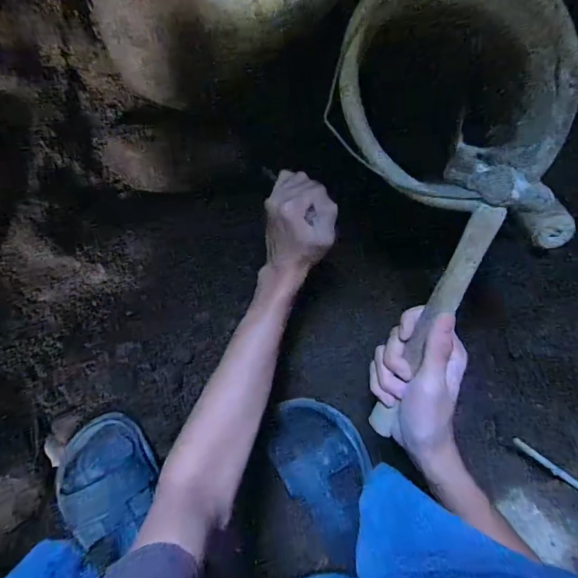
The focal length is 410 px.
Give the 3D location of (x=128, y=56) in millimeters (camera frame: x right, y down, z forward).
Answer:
(-182, -265, 452)

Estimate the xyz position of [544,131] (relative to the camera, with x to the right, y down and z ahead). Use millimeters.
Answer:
(261, -162, 391)

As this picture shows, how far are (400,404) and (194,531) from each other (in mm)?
189

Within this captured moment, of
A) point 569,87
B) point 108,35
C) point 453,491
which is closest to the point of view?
point 453,491

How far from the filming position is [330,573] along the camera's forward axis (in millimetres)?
475

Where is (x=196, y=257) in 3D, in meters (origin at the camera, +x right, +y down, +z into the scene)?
(-0.120, -0.043, 0.539)

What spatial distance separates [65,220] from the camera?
48.7 centimetres

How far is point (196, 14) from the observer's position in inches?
15.25

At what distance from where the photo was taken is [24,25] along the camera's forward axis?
1.303 feet

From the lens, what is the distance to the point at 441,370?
1.071 ft

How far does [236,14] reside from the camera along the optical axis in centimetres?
36.0

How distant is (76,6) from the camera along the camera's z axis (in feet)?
1.371

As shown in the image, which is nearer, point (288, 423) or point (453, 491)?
point (453, 491)

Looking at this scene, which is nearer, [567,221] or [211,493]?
[567,221]

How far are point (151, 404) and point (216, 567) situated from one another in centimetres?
19.0

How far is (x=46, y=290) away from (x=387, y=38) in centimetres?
47.0

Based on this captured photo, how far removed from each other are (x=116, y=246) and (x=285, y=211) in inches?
9.55

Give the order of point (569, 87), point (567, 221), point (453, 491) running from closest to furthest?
point (567, 221) < point (453, 491) < point (569, 87)

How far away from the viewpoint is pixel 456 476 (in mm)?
341

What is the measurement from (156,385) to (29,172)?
0.932 ft

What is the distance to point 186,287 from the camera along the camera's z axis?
540mm

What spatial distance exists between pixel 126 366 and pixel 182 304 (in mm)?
98

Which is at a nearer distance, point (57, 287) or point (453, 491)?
point (453, 491)
